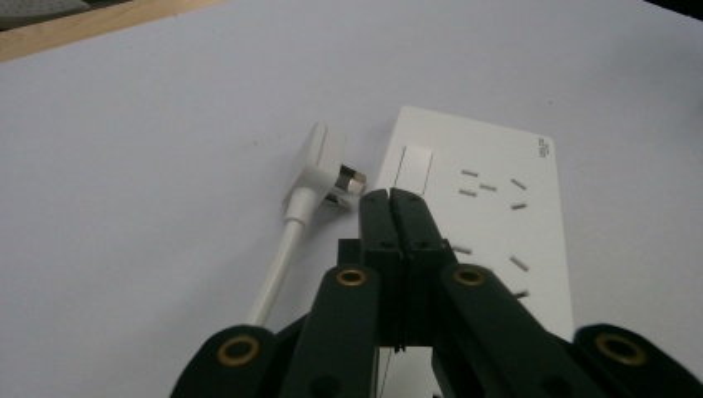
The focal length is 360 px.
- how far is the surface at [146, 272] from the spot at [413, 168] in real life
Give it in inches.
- 5.1 inches
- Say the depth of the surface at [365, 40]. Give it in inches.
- 11.5 inches
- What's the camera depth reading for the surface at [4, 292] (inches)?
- 5.9 inches
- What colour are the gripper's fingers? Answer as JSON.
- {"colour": "black"}
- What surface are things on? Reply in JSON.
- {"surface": "white tabletop"}
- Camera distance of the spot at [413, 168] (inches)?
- 6.8 inches
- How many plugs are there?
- There is one plug.
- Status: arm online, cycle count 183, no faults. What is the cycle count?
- 183 cycles
